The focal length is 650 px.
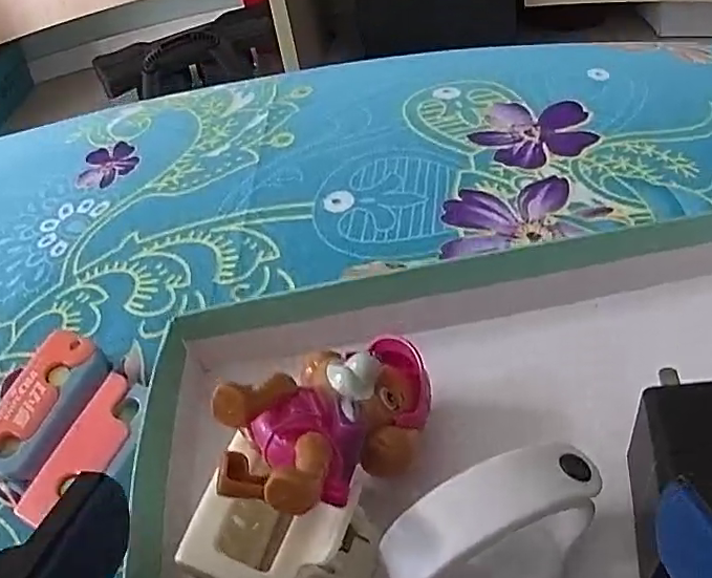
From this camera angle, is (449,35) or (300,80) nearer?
(300,80)

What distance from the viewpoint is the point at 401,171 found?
0.316 metres

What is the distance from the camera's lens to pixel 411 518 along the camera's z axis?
15.1cm

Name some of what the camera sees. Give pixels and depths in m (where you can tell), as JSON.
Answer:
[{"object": "toy dog", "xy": [328, 426], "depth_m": 0.166}, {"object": "white band", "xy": [484, 544]}, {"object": "black adapter", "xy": [689, 468]}, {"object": "cream plug", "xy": [265, 536], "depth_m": 0.171}]

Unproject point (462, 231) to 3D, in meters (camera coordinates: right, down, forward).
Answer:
(0.047, -0.026, 0.282)

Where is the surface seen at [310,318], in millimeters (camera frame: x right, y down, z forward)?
(-17, 11, 239)

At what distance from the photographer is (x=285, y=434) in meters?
0.162

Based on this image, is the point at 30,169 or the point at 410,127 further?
the point at 30,169

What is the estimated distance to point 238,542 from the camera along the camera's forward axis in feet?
0.551

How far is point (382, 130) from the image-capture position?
342mm

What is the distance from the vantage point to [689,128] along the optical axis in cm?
30.2

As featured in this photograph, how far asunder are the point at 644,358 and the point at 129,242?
0.248 metres

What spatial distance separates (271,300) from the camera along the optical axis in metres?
0.234

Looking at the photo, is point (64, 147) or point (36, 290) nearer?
point (36, 290)

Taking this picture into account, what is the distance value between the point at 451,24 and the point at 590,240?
1111 millimetres

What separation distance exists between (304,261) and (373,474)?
0.125 m

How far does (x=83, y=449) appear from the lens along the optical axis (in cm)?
21.6

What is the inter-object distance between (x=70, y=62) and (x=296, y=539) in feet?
5.912
